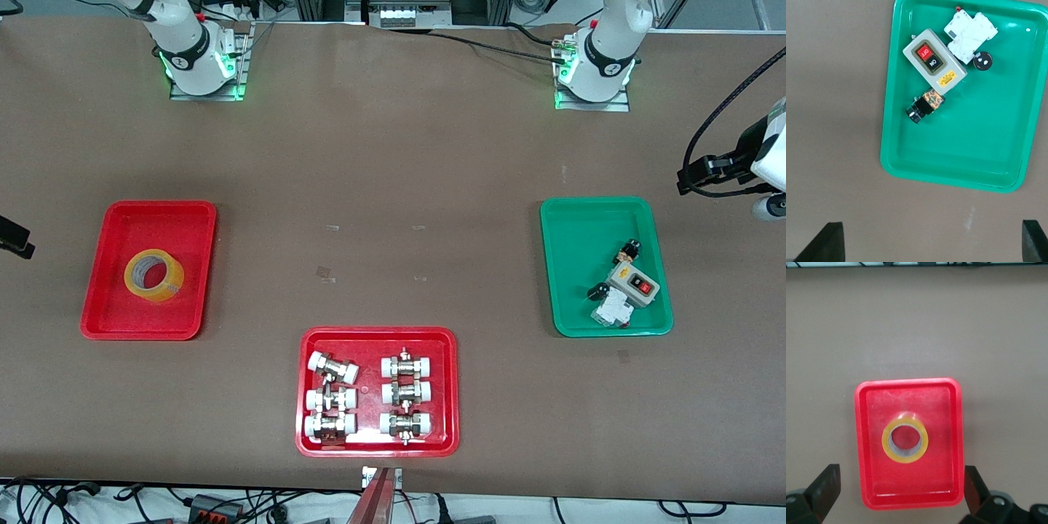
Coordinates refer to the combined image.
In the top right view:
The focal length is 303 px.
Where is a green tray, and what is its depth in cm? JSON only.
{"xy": [1014, 155], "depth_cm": 55.5}
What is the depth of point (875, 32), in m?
0.520
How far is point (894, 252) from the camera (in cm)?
62.7
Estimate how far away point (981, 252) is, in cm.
61.7
